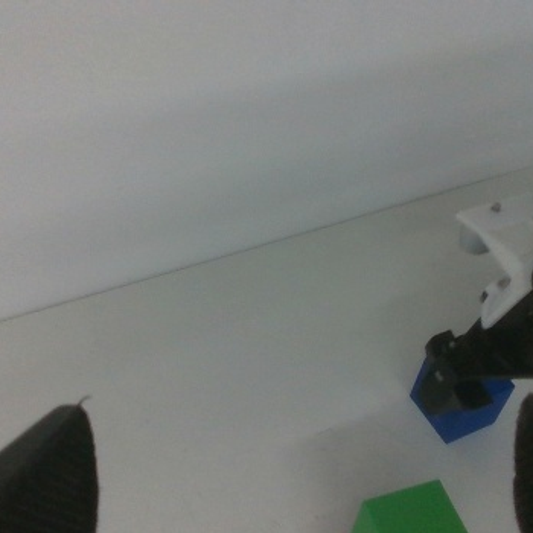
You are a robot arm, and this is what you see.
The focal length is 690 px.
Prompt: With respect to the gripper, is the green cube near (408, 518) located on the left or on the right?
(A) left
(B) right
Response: B

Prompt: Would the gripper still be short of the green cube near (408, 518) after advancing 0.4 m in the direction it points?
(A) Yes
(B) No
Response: B

